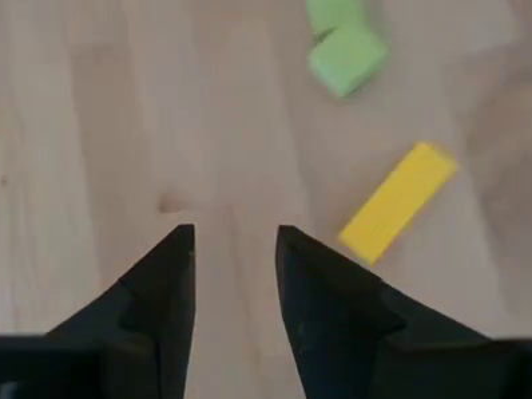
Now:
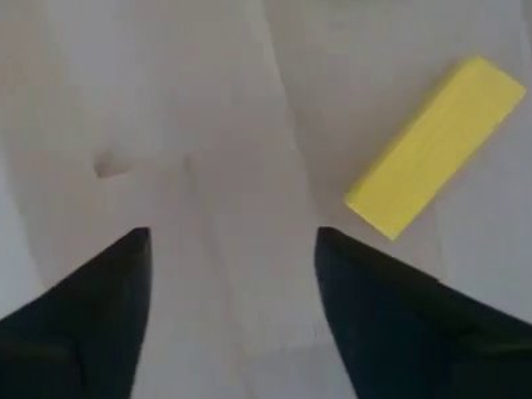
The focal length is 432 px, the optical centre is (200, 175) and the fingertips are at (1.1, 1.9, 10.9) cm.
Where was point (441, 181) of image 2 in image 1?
[404, 222]
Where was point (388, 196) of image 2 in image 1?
[367, 231]
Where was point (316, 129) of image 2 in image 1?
[318, 186]
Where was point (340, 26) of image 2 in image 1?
[336, 119]
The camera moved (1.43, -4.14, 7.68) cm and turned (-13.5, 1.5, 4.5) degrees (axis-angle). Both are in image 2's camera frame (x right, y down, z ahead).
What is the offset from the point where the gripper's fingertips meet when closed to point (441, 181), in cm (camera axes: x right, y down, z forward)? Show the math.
In image 1: (404, 222)
Lens distortion: small
Corrected for the turn = (404, 222) rotated by (13.5, -1.5, -4.5) degrees = (391, 104)
Shift in y = 104 - 181 = -77 px
Pixels from centre = 104 - 175 = -71 px
Depth = (focal length * move down - pixels from centre * move ahead) / shift = (432 * (-4.14) - (-71) * 7.68) / (-77) = (-1788.48 - (-545.28)) / (-77) = -1243.2 / (-77) = 16.1 cm
Right of the camera = (x - centre x) * depth / focal length = (441 - 200) * 16.1 / 432 = 9.0 cm
Down from the camera = (y - centre y) * depth / focal length = (181 - 175) * 16.1 / 432 = 0.2 cm
From the fingertips = (right, down, depth) - fingertips = (9.0, 0.2, 16.1) - (1.1, 1.9, 10.9) = (7.9, -1.7, 5.2) cm
Would closing now pinch that exact spot? no
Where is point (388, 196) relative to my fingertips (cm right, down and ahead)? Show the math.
In image 1: (367, 231)
Lens distortion: small
Corrected for the turn = (367, 231) rotated by (13.5, -1.5, -4.5) degrees = (354, 116)
Shift in y = 116 - 196 = -80 px
Pixels from centre = 116 - 175 = -59 px
Depth = (focal length * move down - pixels from centre * move ahead) / shift = (432 * (-4.14) - (-59) * 7.68) / (-80) = (-1788.48 - (-453.12)) / (-80) = -1335.36 / (-80) = 16.7 cm
Right of the camera = (x - centre x) * depth / focal length = (388 - 200) * 16.7 / 432 = 7.3 cm
Down from the camera = (y - centre y) * depth / focal length = (196 - 175) * 16.7 / 432 = 0.8 cm
From the fingertips = (right, down, depth) - fingertips = (7.3, 0.8, 16.7) - (1.1, 1.9, 10.9) = (6.2, -1.1, 5.8) cm
Would closing now pinch that exact spot? no
